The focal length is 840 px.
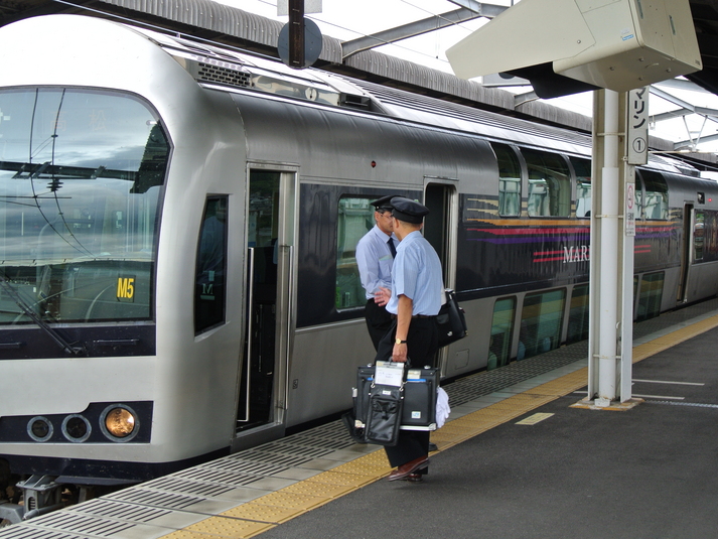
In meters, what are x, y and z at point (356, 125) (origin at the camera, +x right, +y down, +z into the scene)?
(-0.02, -1.15, 6.66)

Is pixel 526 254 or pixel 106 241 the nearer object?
pixel 106 241

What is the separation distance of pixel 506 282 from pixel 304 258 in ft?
11.9

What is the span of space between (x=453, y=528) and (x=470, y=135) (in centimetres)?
516

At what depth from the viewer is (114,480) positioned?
4954 mm

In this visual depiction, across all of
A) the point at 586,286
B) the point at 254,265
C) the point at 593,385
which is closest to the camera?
the point at 254,265

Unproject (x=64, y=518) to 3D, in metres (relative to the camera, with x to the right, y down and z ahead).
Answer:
(-1.54, 1.30, 4.40)

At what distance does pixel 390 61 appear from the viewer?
54.4 feet

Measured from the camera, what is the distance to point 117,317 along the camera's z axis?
4946mm

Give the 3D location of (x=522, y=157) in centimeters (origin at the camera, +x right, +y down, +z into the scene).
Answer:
(187, -128, 952)

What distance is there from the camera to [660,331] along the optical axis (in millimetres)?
12073

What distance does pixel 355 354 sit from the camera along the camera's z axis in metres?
6.68

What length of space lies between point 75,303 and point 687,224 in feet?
43.5

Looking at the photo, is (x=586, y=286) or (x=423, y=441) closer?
(x=423, y=441)

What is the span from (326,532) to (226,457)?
4.41ft

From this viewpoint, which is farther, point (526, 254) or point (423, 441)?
point (526, 254)

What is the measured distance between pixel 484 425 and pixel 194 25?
7.56m

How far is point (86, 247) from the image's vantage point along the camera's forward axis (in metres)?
4.98

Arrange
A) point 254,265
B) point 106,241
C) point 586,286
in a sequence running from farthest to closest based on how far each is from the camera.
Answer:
point 586,286, point 254,265, point 106,241

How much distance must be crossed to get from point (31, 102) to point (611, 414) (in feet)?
16.2

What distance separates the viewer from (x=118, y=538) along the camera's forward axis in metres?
4.06

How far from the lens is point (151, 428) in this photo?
492 cm

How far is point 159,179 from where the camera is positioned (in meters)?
4.99
